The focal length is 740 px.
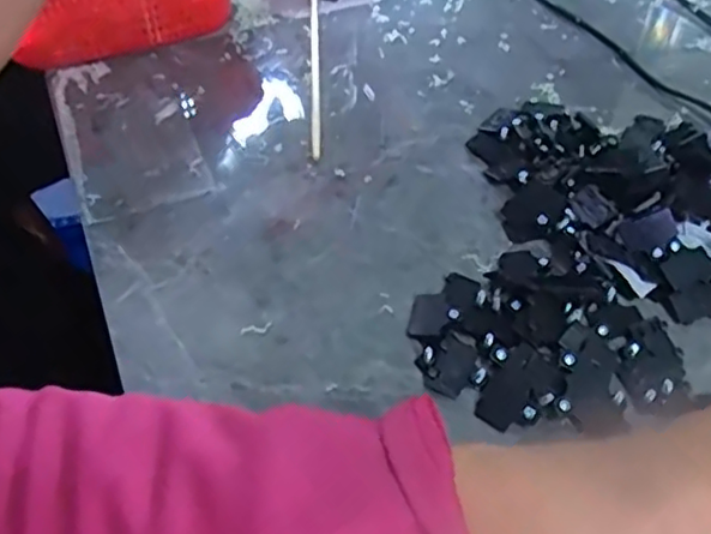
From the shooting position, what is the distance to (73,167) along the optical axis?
401 millimetres

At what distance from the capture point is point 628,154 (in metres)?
0.376

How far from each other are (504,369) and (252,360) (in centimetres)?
11.0

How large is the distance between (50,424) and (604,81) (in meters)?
0.371

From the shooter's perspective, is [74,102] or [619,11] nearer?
[74,102]

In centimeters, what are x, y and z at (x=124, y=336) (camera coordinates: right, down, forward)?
(-10.3, 3.1, 32.9)

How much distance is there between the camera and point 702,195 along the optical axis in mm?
366

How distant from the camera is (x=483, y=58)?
0.471 metres

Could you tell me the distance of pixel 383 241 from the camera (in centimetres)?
37.0

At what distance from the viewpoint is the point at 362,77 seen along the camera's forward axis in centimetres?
45.4

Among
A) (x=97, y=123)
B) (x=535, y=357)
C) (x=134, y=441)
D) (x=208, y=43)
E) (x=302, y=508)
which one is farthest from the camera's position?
(x=208, y=43)

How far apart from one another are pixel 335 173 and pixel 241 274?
0.269 ft

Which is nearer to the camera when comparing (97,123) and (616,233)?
(616,233)

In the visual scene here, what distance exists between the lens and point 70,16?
434 millimetres

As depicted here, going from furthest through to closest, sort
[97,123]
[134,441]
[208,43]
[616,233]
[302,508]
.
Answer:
1. [208,43]
2. [97,123]
3. [616,233]
4. [134,441]
5. [302,508]

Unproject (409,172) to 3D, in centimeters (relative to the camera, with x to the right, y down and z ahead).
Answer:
(3.0, -5.2, 40.4)

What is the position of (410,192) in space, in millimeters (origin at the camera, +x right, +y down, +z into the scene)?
(30, -40, 395)

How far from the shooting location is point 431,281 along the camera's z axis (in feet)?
1.158

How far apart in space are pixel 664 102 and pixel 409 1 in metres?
0.184

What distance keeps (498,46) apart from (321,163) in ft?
0.521

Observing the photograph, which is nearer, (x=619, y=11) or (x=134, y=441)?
(x=134, y=441)

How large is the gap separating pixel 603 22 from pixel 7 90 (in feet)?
1.296

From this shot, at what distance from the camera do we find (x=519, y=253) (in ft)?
1.202
